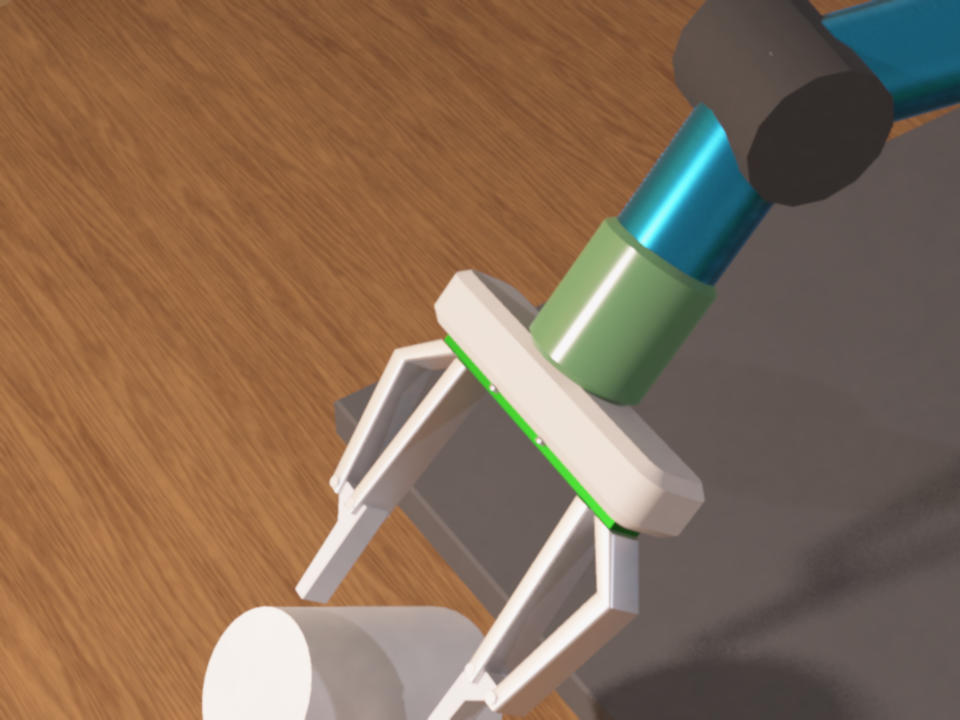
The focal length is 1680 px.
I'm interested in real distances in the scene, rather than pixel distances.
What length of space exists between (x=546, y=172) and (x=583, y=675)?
5.823 feet

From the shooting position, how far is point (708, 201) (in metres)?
0.588

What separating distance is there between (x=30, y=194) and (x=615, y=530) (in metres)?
2.064

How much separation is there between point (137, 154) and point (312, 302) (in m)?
0.442

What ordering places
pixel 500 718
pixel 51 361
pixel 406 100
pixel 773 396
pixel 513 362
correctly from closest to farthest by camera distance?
pixel 513 362
pixel 500 718
pixel 773 396
pixel 51 361
pixel 406 100

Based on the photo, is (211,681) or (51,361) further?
(51,361)

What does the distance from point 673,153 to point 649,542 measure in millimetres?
337

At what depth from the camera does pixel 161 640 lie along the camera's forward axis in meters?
1.932

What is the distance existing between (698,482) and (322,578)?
17.9 cm

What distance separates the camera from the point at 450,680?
0.662m

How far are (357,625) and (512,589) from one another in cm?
22.4

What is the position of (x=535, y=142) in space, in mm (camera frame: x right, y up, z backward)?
(86, 336, -2600)

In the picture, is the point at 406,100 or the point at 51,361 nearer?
the point at 51,361

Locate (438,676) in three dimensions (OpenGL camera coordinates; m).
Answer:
(-0.016, -0.124, -0.659)

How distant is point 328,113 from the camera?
2.650 metres

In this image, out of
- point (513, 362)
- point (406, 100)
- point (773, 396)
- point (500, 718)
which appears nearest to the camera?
point (513, 362)

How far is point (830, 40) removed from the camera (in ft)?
1.886

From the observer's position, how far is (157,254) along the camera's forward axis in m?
2.409

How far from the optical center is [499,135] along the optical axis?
2.612 meters

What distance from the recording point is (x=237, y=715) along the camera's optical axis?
2.108 feet

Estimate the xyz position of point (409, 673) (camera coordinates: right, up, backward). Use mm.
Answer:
(-27, -121, -650)

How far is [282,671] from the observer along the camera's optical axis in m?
0.631
